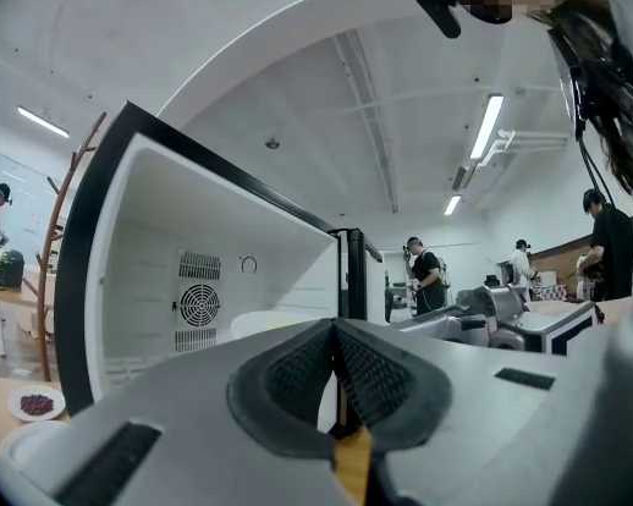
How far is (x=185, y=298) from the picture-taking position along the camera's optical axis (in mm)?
297

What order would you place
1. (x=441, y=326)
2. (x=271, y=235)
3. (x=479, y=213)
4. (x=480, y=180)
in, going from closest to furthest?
(x=441, y=326)
(x=271, y=235)
(x=480, y=180)
(x=479, y=213)

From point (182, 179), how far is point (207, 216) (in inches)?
3.59

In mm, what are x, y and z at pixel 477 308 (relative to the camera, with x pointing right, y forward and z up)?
(150, 138, -57)

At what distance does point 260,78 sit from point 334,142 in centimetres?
148.9

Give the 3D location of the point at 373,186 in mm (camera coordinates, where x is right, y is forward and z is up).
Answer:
(1301, 3914, 1517)

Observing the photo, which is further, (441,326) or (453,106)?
(453,106)

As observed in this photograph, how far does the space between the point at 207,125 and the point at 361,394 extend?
3454mm

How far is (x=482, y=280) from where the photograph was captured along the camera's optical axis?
155.14 inches

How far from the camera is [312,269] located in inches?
15.99

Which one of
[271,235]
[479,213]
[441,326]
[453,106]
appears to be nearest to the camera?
[441,326]

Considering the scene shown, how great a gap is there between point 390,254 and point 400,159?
8.261 ft

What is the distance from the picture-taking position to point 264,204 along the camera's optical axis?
217 millimetres

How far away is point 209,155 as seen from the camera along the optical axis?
0.15m

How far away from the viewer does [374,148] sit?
103.75 inches

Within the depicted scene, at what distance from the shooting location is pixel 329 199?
4616 mm

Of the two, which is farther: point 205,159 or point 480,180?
point 480,180

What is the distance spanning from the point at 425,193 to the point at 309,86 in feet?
11.95

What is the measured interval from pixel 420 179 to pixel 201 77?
4174 millimetres

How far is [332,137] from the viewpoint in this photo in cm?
259.4

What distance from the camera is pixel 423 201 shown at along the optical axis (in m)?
4.34

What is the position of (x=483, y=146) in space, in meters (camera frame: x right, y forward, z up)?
(2.248, 1.677, 1.388)

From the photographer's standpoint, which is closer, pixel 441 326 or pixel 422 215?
pixel 441 326
